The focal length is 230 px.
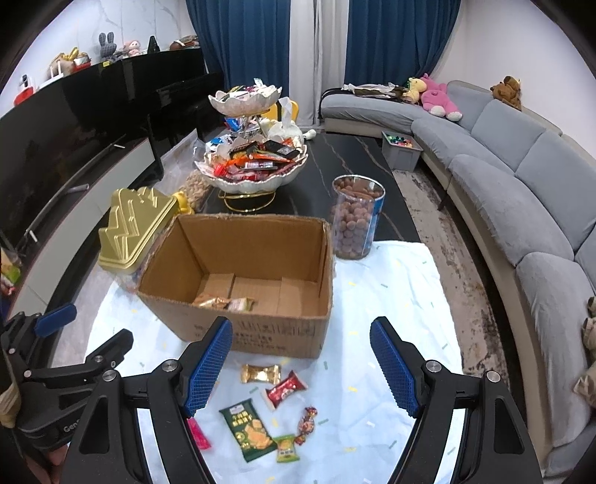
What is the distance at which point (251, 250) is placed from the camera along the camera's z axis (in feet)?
1.186

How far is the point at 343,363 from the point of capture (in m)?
0.322

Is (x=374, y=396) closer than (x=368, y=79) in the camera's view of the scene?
Yes

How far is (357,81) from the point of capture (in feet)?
6.287

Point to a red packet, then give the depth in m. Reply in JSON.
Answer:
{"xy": [285, 389], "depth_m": 0.281}

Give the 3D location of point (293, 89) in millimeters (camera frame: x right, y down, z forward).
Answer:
(-84, -1758, 1965)

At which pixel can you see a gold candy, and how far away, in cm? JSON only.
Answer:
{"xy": [260, 373], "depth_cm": 30.6}

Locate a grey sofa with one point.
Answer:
(522,194)

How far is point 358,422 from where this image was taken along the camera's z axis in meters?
0.259

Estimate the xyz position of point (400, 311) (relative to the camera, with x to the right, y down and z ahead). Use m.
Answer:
(0.178, 0.099, 0.378)

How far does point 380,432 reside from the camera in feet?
0.800

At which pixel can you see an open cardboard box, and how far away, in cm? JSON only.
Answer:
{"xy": [242, 283], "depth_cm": 41.2}

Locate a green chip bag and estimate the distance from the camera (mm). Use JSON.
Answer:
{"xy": [246, 428], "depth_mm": 245}

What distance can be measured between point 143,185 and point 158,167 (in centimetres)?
20.6

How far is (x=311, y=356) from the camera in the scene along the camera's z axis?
1.038 ft

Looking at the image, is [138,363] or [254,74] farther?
[254,74]

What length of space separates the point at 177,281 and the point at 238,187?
0.248 meters

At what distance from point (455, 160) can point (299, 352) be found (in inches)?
48.61

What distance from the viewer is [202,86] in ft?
5.206

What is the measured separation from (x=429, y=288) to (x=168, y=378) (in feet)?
1.495

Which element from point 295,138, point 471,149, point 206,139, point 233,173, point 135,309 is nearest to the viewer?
point 135,309

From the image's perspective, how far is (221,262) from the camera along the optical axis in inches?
15.38
